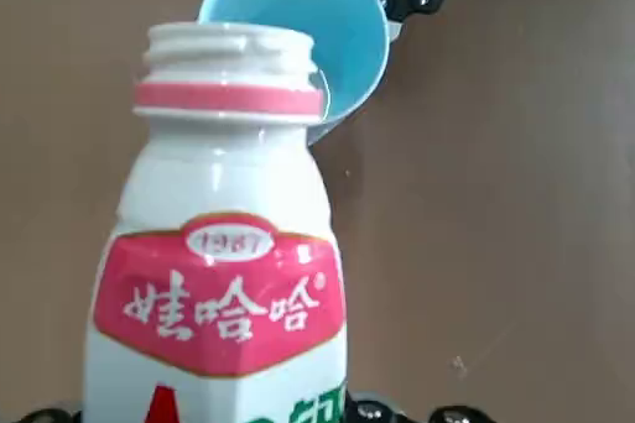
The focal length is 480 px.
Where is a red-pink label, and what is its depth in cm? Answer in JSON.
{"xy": [223, 296], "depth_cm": 8.5}
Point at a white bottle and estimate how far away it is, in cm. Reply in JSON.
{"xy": [214, 364], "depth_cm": 8.4}
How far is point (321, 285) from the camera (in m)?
0.094
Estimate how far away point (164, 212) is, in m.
0.088
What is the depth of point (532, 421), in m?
0.256
